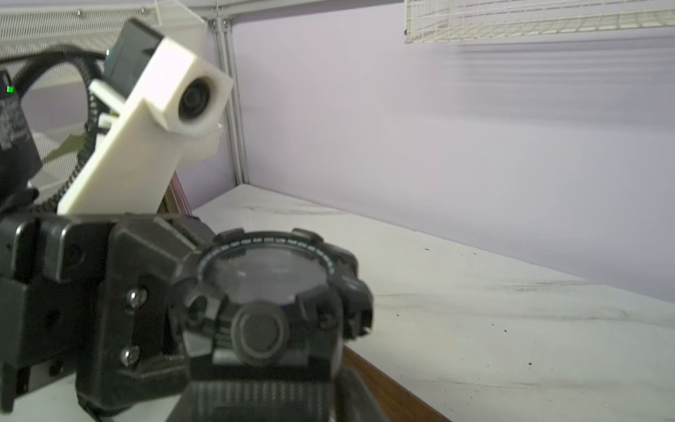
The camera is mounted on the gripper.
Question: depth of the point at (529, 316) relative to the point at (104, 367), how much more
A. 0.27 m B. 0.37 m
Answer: B

